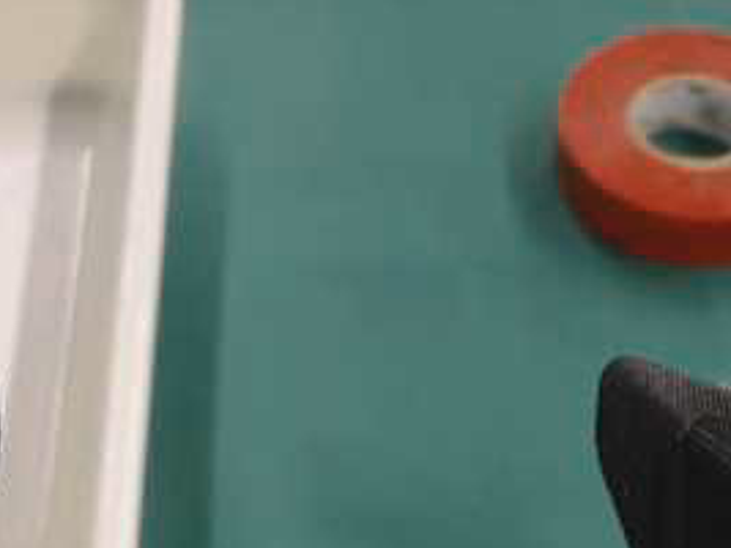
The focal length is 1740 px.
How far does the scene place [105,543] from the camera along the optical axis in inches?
14.57

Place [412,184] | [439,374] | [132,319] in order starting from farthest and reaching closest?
1. [412,184]
2. [439,374]
3. [132,319]

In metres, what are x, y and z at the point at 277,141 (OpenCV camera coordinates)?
(-0.025, -0.038, 0.512)

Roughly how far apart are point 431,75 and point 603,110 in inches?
2.39

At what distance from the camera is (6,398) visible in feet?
1.467

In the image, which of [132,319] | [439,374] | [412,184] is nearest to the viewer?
[132,319]

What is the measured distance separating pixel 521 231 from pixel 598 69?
0.054 meters

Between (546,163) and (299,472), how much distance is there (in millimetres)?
128

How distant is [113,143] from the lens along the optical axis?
19.35 inches

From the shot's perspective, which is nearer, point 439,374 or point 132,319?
point 132,319

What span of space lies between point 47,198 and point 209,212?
46mm

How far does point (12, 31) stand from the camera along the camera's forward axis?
51.4cm

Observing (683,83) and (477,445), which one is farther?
(683,83)

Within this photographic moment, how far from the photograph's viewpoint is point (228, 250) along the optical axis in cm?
48.4

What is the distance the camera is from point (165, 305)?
0.470m

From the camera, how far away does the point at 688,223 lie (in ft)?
1.539

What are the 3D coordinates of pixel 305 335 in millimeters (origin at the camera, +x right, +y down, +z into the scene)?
(-16, 16, 464)

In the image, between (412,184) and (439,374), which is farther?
(412,184)

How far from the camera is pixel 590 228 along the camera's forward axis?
1.601ft

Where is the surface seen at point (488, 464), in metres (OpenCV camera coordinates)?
(0.031, 0.047, 0.437)

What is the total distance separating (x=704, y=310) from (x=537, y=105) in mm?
88

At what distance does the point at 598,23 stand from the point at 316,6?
0.087m

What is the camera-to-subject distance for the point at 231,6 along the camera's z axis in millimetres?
551
